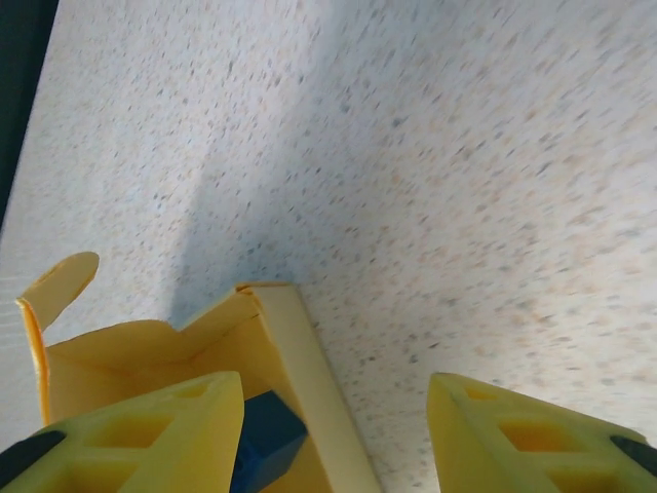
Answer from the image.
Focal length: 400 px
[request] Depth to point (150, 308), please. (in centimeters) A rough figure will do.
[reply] 29 centimeters
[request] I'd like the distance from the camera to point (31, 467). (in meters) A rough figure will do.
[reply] 0.06 meters
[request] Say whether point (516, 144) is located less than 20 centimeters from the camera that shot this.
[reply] Yes
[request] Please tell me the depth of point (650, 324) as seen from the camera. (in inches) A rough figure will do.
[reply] 5 inches
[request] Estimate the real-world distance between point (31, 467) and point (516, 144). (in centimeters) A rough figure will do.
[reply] 17 centimeters
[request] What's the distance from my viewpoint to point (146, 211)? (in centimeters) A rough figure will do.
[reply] 30 centimeters
